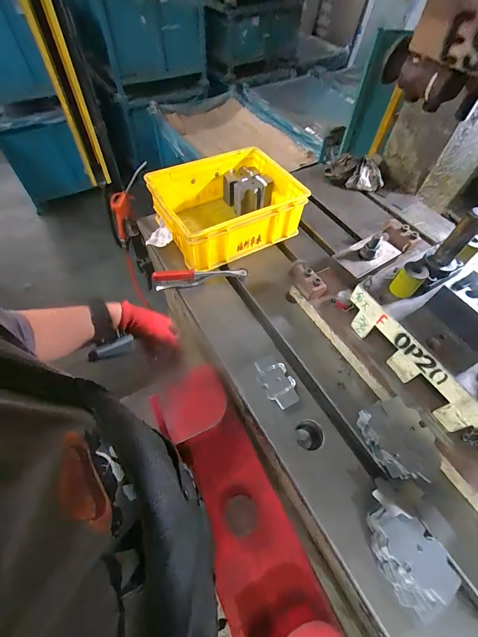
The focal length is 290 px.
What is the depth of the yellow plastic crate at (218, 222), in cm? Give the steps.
Edges: (167, 229), (302, 184)
Real span parallel to the image plane ≈ 37.2 cm
Span in the image = √((302 − 167)² + (229 − 184)²) = 142 px
Distance from the camera = focal length × real span ÷ span in the image = 290 × 37.2 ÷ 142 = 76.0 cm
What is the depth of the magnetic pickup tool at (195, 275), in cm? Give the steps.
Edges: (151, 277), (247, 271)
Real span parallel to the image plane ≈ 22.0 cm
Span in the image = √((247 − 151)² + (277 − 271)²) = 96 px
Distance from the camera = focal length × real span ÷ span in the image = 290 × 22.0 ÷ 96 = 66.5 cm
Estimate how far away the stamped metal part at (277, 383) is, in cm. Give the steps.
Edges: (263, 358), (291, 407)
Real span parallel to the image plane ≈ 10.6 cm
Span in the image = √((291 − 263)² + (407 − 358)²) = 56 px
Distance from the camera = focal length × real span ÷ span in the image = 290 × 10.6 ÷ 56 = 54.9 cm
